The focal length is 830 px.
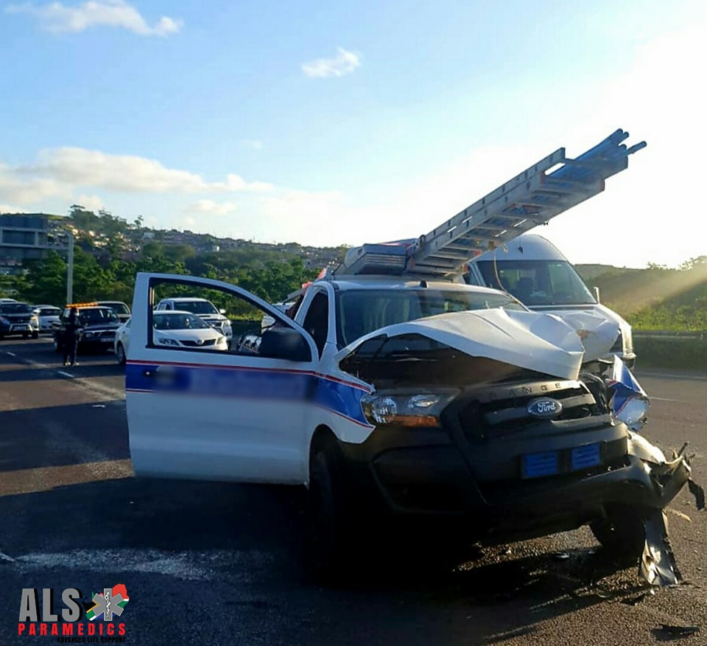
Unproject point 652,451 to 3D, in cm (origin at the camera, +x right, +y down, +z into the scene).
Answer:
(178, 76, 493)

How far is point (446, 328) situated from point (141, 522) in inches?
119

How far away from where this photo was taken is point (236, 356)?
18.7 feet

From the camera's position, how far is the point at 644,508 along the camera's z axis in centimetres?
477

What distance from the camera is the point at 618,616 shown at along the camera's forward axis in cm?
430

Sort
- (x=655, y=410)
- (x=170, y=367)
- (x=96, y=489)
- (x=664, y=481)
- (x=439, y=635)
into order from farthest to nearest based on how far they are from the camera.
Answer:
(x=655, y=410) → (x=96, y=489) → (x=170, y=367) → (x=664, y=481) → (x=439, y=635)

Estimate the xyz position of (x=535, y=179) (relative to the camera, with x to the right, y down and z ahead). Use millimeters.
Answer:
(1741, -1369, 7926)

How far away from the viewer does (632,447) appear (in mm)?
4730

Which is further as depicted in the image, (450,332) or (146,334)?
(146,334)

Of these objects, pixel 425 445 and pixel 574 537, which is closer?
pixel 425 445

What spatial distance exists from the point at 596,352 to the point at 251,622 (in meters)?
3.67

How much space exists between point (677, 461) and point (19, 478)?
19.6 ft

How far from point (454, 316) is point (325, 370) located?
910 mm

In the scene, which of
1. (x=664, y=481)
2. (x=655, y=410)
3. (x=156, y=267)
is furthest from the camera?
(x=156, y=267)

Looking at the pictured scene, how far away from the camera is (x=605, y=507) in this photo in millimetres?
4629

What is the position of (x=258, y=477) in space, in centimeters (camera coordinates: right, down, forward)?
(-66, 106, 571)

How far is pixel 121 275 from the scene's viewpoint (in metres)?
65.0

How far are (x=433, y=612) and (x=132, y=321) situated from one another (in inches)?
118

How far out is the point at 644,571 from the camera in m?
4.67

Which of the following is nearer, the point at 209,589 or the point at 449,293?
the point at 209,589

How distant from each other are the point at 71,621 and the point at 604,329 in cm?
485

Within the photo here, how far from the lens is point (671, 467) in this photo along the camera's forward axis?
16.3 feet

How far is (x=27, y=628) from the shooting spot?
14.1 ft
